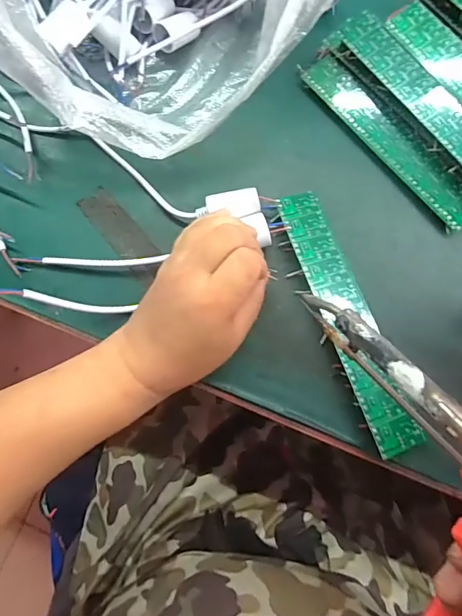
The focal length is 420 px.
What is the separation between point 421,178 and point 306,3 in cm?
18.0

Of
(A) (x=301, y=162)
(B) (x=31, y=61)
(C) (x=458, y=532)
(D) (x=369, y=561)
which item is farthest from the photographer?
(D) (x=369, y=561)

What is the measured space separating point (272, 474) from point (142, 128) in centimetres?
36.5

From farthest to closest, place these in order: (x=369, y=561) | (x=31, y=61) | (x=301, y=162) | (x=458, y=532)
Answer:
(x=369, y=561) > (x=301, y=162) > (x=31, y=61) > (x=458, y=532)

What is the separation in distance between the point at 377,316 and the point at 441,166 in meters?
0.14

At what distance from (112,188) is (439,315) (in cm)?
29.9

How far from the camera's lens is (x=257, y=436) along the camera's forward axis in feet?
1.63

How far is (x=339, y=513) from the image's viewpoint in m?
0.49

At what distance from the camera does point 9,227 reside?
35.5 centimetres

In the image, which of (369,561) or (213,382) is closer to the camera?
(213,382)

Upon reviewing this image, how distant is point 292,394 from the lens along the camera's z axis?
0.35 meters

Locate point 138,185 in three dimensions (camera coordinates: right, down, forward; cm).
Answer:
(-8.4, -11.4, 36.3)

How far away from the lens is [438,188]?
0.36 m

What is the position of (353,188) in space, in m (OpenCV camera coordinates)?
(0.111, -0.112, 0.368)

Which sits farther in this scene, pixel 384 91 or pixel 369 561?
pixel 369 561

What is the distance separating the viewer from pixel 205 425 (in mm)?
476

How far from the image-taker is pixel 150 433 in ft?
1.60

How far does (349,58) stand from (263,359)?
287 millimetres

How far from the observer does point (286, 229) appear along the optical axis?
0.35m

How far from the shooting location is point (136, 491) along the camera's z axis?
0.46m

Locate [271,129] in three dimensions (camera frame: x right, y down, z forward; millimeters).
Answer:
(40, -176, 380)

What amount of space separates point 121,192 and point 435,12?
13.04 inches
